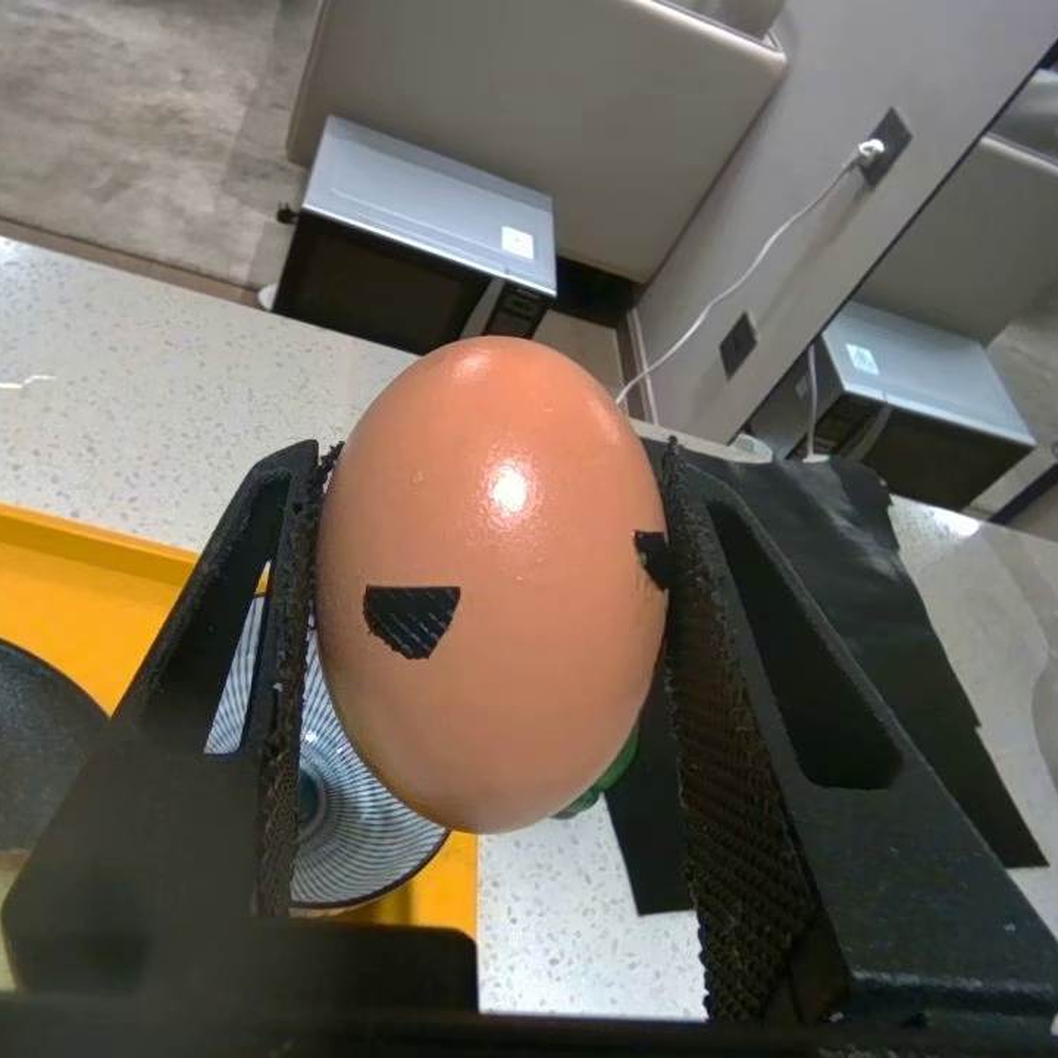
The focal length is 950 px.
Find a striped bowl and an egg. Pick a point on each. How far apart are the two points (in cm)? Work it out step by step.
Striped bowl: pixel (371, 842), depth ≈ 31.7 cm
Egg: pixel (494, 531), depth ≈ 9.5 cm
Offset in the image plane ≈ 10.6 cm
Depth offset = 31.7 − 9.5 = 22.2 cm
Straight-line distance = √(offset in the image plane² + depth offset²) = √(10.6² + 22.2²) = 24.6 cm
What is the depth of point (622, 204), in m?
1.932
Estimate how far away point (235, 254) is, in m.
1.863
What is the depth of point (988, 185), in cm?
183.9
